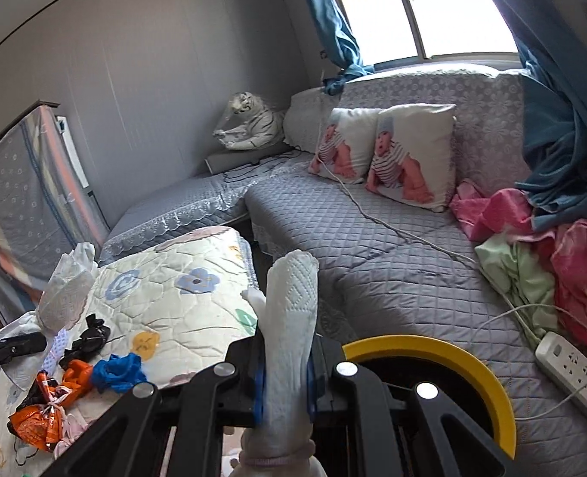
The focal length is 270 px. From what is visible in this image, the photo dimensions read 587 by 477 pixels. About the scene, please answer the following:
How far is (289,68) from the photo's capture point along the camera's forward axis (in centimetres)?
217.8

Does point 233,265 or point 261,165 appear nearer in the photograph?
point 233,265

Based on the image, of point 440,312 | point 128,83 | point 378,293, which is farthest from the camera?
point 128,83

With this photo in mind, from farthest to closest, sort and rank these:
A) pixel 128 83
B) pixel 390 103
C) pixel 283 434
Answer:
pixel 128 83 > pixel 390 103 > pixel 283 434

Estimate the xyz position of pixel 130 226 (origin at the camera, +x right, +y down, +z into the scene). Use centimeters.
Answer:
(-99.9, -8.6, 140.6)

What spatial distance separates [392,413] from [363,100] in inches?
57.72

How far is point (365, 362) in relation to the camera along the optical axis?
0.950 ft

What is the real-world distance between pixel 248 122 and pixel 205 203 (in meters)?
0.982

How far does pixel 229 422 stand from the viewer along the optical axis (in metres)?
0.060

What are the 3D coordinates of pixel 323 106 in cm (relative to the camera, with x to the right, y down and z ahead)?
(20.5, -88.4, 161.7)

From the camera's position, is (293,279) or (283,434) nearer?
(283,434)

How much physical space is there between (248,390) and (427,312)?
1.467ft

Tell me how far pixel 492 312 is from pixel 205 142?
2.369m

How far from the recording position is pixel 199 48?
180.9cm

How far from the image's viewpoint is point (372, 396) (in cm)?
6.2

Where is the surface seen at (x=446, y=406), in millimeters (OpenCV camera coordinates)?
(44, 46, 54)

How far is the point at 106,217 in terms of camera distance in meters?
2.029

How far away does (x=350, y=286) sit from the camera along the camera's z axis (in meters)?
0.581

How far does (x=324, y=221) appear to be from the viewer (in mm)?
835

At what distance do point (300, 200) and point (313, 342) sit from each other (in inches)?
38.32

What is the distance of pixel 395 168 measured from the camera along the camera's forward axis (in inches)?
34.78

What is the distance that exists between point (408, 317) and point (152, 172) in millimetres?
2337

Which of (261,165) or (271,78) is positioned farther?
(271,78)
